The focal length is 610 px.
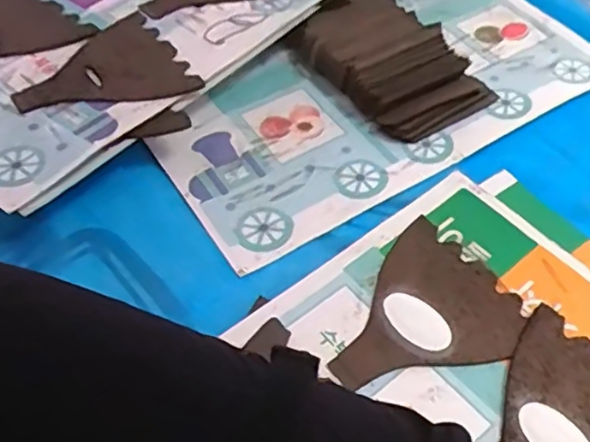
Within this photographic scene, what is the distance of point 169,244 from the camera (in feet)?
1.481

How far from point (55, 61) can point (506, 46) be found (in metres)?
0.384

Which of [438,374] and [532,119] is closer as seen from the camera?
[438,374]

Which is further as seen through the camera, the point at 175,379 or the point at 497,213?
the point at 497,213

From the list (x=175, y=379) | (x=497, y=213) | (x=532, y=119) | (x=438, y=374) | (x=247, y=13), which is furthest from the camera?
(x=247, y=13)

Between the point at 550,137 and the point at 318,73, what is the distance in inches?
7.92

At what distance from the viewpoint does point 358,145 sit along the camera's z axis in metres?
0.490

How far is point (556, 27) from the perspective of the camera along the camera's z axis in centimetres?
56.7

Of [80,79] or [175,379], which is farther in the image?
[80,79]

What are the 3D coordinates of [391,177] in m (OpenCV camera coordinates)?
(0.074, -0.033, 0.467)

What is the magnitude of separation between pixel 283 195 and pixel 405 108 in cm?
12.4

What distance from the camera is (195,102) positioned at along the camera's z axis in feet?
1.634

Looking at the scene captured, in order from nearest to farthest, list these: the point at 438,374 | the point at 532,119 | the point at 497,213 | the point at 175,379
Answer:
the point at 175,379 < the point at 438,374 < the point at 497,213 < the point at 532,119

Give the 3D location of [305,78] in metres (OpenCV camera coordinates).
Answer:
(0.011, -0.120, 0.538)

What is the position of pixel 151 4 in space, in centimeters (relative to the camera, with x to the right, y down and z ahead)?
(-12.1, -18.5, 57.4)

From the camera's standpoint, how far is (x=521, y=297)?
0.387 metres

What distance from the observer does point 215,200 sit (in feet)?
1.533

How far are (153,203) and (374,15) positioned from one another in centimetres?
25.2

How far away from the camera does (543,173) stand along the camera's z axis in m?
0.461

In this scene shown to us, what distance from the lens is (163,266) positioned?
0.445 m

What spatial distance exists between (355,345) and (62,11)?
399 mm

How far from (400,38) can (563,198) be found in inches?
7.60

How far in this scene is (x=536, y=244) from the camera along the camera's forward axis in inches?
16.17
